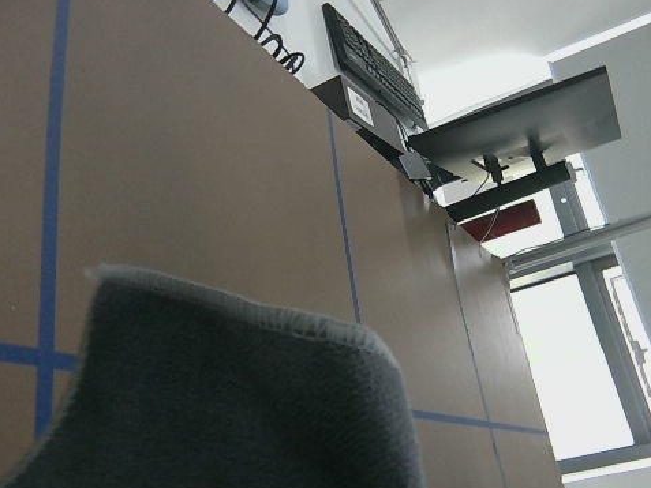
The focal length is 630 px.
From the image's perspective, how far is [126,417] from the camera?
0.176m

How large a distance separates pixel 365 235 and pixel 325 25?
60.0 centimetres

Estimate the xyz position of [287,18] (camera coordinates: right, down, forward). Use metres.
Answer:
(-0.064, -0.380, 1.071)

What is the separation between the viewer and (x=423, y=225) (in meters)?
1.049

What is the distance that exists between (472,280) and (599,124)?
0.369 metres

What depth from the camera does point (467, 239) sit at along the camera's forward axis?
1.272m

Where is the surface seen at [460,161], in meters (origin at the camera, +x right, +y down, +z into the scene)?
(0.251, -0.153, 1.163)

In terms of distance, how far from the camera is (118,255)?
1.441 ft

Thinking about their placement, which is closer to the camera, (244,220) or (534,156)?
(244,220)

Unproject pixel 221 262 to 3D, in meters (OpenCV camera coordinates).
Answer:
(-0.086, 0.015, 0.537)

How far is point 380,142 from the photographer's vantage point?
1.113 metres

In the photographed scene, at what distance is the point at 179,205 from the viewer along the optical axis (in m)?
0.513

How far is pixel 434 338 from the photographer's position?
36.21 inches

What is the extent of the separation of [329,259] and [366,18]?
1.003 meters

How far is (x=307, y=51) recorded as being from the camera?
1105 mm

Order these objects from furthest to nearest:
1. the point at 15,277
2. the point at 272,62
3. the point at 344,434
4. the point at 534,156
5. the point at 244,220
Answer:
the point at 534,156, the point at 272,62, the point at 244,220, the point at 15,277, the point at 344,434

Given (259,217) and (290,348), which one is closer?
(290,348)

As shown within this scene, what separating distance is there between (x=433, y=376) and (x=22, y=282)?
0.610 metres

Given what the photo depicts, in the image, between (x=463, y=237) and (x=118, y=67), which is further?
(x=463, y=237)

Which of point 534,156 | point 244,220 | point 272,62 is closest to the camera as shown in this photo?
point 244,220

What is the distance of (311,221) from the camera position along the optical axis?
2.312 ft

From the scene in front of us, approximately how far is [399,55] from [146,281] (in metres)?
1.571

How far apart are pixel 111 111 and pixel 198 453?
367 millimetres
